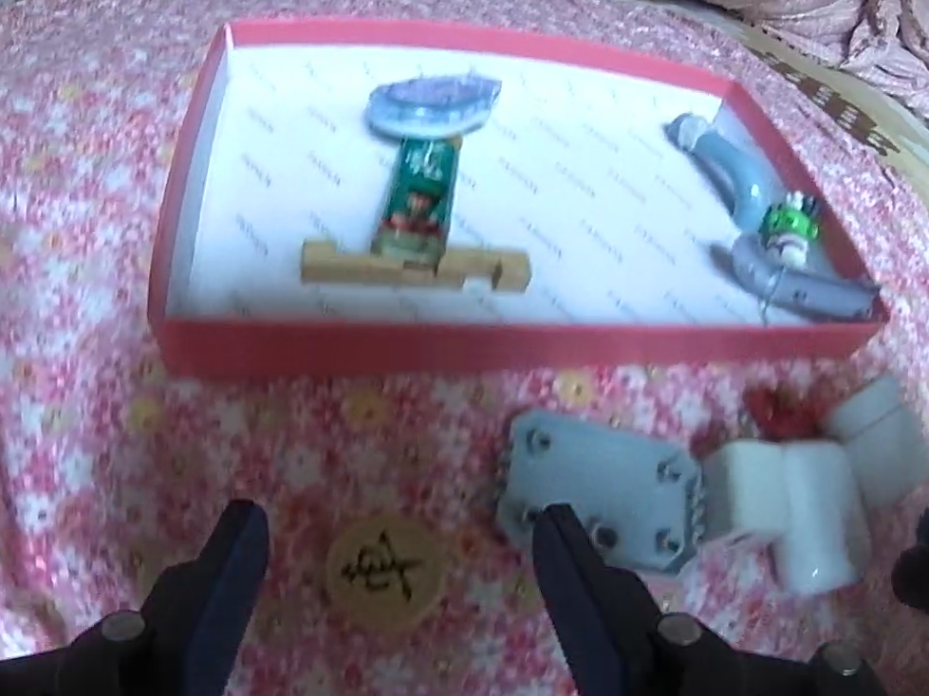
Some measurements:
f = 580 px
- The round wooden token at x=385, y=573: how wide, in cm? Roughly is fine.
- It's about 3 centimeters across.
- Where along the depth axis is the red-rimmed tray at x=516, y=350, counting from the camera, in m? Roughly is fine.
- The red-rimmed tray at x=516, y=350 sits about 0.17 meters away.
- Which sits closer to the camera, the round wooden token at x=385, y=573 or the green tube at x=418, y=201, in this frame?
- The round wooden token is in front.
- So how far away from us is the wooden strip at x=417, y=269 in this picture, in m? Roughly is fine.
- About 0.19 meters.
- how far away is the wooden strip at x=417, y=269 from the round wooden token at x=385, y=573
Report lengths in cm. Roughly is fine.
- 10 centimeters
